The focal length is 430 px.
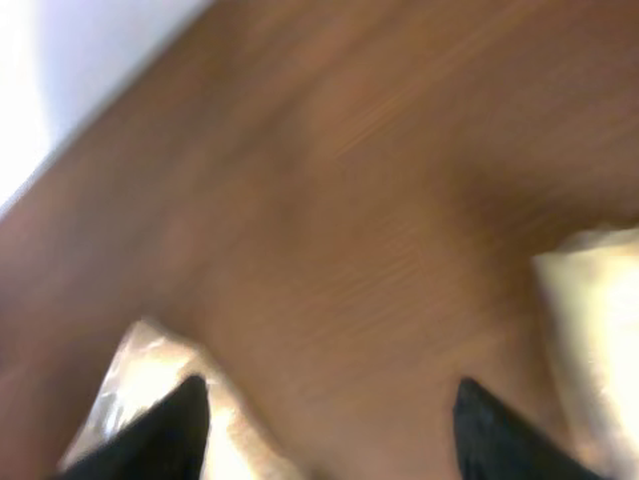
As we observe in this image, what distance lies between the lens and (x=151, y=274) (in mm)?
329

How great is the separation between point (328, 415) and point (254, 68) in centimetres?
22.8

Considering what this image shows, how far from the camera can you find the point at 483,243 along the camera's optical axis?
228 mm

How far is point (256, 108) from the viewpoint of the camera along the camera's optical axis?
0.287 meters

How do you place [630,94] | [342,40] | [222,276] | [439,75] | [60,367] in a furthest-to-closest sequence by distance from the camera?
[60,367] → [222,276] → [342,40] → [439,75] → [630,94]

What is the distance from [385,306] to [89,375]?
264mm

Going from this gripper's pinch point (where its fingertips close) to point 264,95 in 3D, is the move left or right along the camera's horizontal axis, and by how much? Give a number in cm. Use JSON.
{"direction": "left", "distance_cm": 3.8}

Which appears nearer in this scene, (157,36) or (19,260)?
(157,36)

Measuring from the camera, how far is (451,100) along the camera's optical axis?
23.3cm

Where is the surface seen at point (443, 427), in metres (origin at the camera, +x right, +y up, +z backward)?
(0.070, -0.105, -0.239)

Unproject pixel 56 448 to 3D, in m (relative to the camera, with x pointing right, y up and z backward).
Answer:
(-0.231, -0.183, -0.382)

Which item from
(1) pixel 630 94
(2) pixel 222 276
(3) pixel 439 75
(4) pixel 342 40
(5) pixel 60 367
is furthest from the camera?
(5) pixel 60 367

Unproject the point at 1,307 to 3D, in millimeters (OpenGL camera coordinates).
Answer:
(-298, -63, -410)

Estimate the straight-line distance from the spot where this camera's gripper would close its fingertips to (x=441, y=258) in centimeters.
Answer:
15.9

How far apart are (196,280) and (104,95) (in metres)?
0.171

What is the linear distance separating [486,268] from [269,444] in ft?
0.597

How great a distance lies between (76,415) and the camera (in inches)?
14.55

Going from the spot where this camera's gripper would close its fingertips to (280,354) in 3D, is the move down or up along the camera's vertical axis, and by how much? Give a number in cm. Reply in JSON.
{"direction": "down", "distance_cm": 4.0}

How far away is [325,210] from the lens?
0.876 ft

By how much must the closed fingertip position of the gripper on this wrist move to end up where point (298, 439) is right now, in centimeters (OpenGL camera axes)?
(-1.5, -9.4, -18.4)

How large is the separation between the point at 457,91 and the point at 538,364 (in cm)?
15.0

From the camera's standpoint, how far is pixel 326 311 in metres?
0.268

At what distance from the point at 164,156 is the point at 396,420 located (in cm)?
24.1

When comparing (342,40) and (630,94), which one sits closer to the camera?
(630,94)

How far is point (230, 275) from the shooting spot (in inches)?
11.74

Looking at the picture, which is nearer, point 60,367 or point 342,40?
point 342,40

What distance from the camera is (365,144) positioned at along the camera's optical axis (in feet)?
0.837
